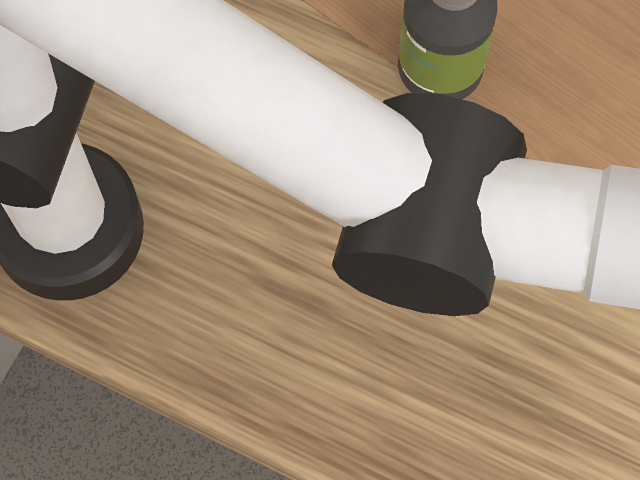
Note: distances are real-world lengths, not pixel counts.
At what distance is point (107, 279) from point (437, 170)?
299 millimetres

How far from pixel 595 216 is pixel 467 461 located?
265 mm

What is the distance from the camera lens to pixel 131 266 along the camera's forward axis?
83.7cm

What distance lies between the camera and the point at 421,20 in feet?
2.616

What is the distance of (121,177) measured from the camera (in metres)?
0.819

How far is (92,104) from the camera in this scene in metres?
0.874

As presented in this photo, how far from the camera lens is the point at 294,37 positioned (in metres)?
0.889

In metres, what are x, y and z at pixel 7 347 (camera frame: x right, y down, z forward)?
(-0.384, 0.132, 1.726)

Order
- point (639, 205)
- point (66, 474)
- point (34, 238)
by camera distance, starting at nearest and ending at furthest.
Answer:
point (639, 205)
point (34, 238)
point (66, 474)

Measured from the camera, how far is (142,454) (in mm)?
1730

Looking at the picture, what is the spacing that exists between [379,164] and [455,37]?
0.249m

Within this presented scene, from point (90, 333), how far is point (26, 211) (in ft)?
0.358

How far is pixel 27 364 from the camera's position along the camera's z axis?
176.9 centimetres

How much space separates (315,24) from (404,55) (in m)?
0.076

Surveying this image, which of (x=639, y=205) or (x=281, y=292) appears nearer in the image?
(x=639, y=205)

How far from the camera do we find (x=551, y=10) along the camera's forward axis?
892 mm

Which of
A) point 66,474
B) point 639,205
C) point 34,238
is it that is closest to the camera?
point 639,205

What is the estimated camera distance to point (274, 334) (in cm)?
82.3

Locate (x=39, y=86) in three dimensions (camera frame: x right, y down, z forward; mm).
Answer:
(-126, -69, 631)

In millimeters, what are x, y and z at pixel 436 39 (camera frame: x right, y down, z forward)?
(66, -114, 798)

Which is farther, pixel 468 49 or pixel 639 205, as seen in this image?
pixel 468 49
